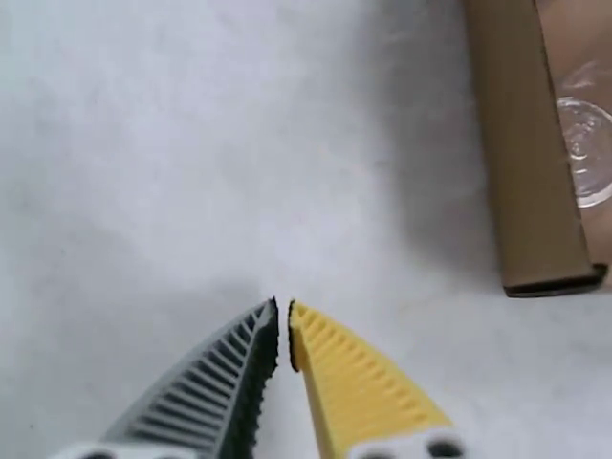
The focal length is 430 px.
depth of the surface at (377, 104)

0.178 meters

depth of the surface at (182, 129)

0.179 meters

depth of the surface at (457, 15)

0.179 meters

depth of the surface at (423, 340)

0.168 meters

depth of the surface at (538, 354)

0.165 meters

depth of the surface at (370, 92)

0.178 meters

